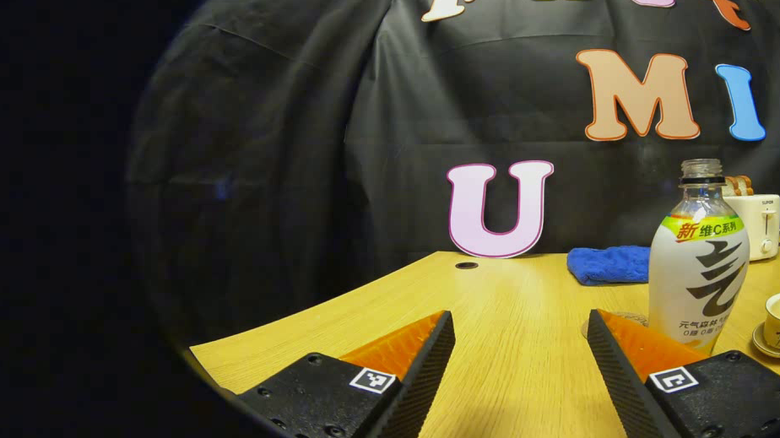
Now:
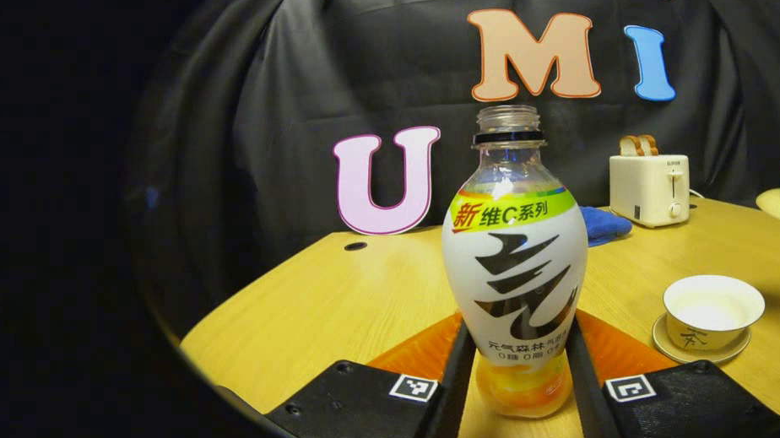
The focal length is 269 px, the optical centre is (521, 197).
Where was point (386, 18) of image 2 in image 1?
[496, 52]
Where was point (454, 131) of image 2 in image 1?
[566, 167]
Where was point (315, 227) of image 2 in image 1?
[421, 245]
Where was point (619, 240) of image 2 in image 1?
hidden
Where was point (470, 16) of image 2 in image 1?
[578, 56]
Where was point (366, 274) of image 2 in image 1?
[483, 293]
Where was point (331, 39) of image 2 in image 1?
[441, 67]
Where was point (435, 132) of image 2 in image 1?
[548, 167]
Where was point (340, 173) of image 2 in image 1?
[453, 197]
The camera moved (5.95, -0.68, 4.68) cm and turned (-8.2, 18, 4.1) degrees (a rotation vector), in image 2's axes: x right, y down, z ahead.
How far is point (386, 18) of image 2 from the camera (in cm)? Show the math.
Match in image 1: (496, 52)
Lens distortion: too large to triangulate
Depth ~ 51.2 cm
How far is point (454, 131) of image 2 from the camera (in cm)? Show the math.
Match in image 1: (566, 167)
Lens distortion: too large to triangulate
Depth ~ 62.0 cm
